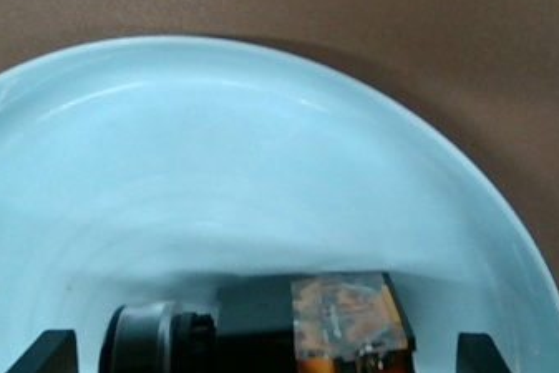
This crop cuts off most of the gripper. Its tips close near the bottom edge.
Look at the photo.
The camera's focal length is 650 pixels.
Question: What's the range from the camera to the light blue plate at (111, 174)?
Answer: About 16.0 centimeters.

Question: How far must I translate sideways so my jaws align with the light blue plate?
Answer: 3.8 centimeters left.

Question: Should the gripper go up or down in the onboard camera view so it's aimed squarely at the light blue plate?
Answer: Up.

